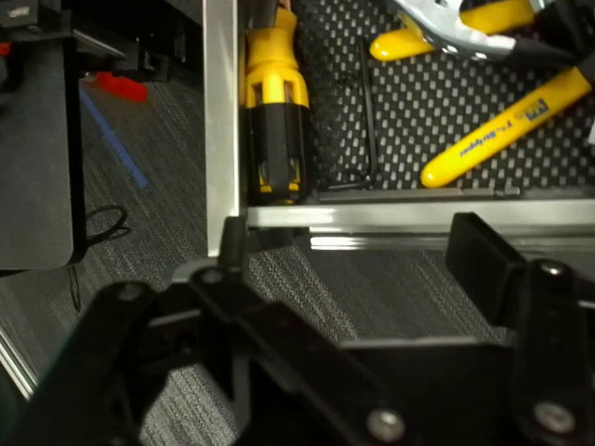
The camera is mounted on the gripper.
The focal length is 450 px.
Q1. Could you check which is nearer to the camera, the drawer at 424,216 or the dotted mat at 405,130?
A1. the drawer

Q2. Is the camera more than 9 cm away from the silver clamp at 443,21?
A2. yep

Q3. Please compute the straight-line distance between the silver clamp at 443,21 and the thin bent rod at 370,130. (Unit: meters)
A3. about 0.066 m

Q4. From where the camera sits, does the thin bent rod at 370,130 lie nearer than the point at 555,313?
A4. nope

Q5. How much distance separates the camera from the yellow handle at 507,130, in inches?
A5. about 8.9 in

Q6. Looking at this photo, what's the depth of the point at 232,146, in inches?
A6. about 8.6 in

